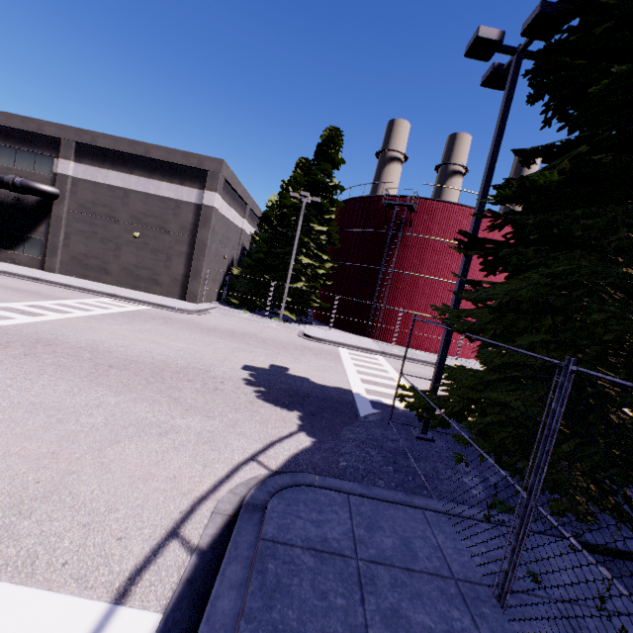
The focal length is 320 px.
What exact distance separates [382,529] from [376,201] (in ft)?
87.8

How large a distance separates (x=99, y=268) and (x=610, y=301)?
29.1m

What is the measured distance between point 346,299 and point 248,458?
2354cm

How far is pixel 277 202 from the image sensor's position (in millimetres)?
28938

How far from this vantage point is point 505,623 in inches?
138

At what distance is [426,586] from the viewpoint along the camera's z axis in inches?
149

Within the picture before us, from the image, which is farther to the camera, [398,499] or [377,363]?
[377,363]

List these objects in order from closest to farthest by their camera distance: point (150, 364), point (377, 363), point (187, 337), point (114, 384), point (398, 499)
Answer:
point (398, 499) < point (114, 384) < point (150, 364) < point (187, 337) < point (377, 363)

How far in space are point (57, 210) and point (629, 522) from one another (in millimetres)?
32538

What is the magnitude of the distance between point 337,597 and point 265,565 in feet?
2.80

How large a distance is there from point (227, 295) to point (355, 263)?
1373 centimetres

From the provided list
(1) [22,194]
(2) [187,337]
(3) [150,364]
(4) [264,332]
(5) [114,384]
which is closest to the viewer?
(5) [114,384]

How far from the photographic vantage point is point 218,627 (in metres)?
2.85

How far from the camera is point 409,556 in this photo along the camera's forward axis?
4.17 m

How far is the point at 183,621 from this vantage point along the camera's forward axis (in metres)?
3.03

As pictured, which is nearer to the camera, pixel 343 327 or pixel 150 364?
pixel 150 364

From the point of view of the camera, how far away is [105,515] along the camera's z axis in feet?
13.5

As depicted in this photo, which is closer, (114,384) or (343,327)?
(114,384)

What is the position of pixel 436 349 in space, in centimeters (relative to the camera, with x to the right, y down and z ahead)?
(1006, 277, 2650)

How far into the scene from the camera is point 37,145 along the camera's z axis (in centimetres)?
2364

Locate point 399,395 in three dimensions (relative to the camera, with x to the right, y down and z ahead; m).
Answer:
(1.77, 1.69, 6.79)

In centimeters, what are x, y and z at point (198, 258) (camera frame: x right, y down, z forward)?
(-899, -440, 2406)

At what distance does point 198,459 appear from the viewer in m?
5.69
